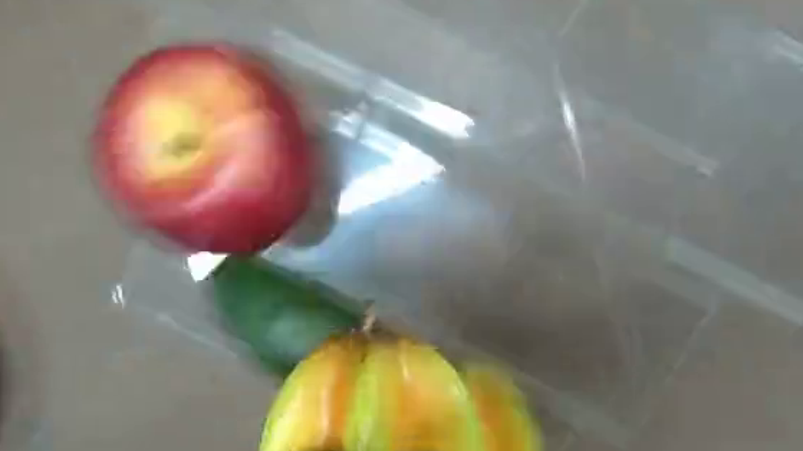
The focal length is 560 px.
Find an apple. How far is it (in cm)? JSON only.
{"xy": [201, 144], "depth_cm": 18.5}
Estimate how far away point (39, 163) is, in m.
0.35
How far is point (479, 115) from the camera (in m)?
0.33
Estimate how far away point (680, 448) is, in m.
0.36
